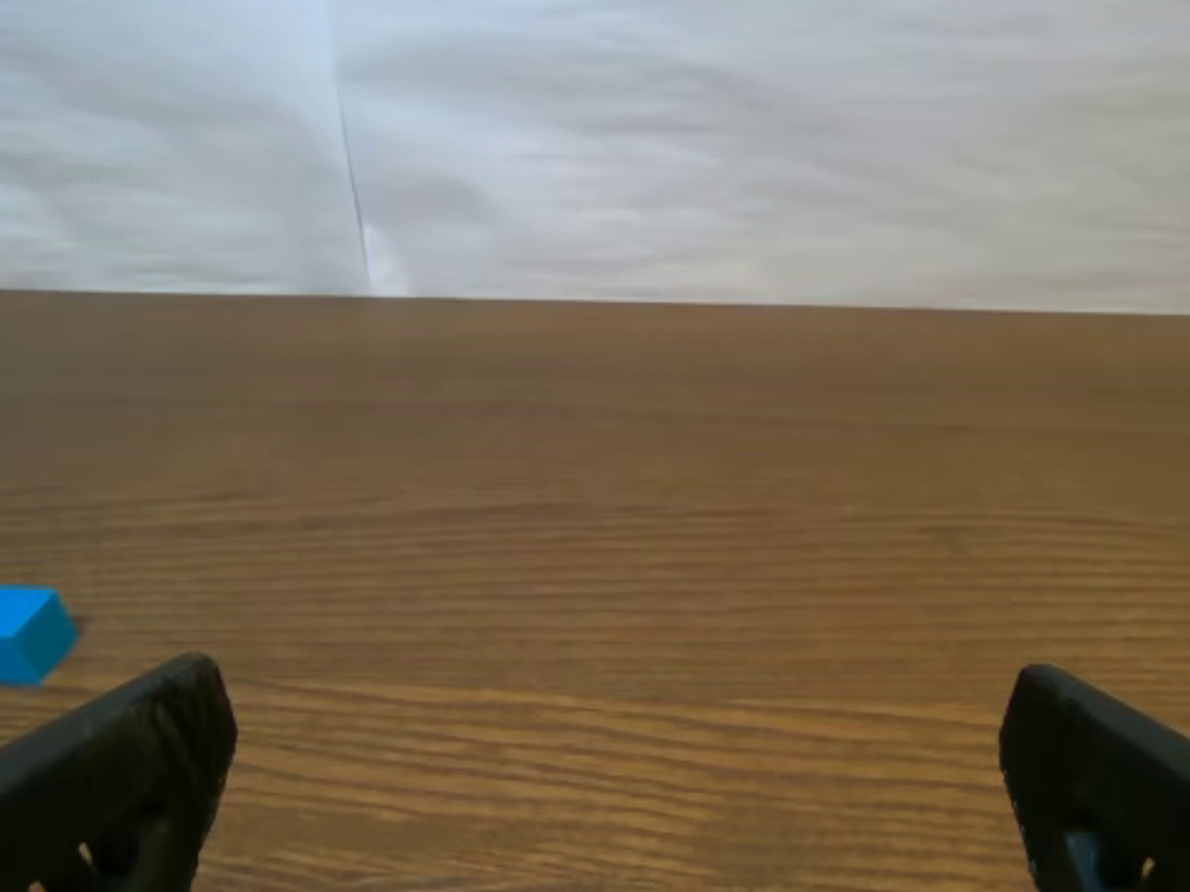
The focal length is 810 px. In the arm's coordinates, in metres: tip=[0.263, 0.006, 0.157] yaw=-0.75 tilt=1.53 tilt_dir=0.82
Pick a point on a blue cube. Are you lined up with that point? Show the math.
Blue cube: at (11, 633)
Where the gripper would land, going straight down: below the image
Gap right in the image ≈ -0.233 m
Gap up in the image ≈ 0.153 m
Image right, in the arm's axes = (cos(yaw), sin(yaw)) = (cos(-0.75), sin(-0.75)) = (0.732, -0.682)
Image up, in the arm's axes = (-sin(yaw), cos(yaw)) = (0.682, 0.732)
Move = gap right × image right + gap up × image up = -0.233 × (0.732, -0.682) + 0.153 × (0.682, 0.732) = (-0.066, 0.271) m
Goal = tip + move = (0.263, 0.006) + (-0.066, 0.271) = (0.197, 0.277) m
Distance to move = √((-0.066)² + 0.271²) = 0.279 m
Lined up (within 0.02 m)? 0.279 ≥ 0.02, so no
